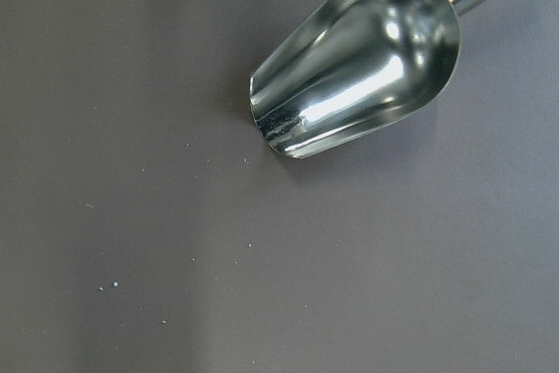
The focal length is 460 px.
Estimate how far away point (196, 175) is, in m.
0.342
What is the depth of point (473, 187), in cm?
34.9
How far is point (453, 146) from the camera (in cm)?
34.8
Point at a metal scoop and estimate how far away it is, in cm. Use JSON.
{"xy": [358, 75], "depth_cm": 31.7}
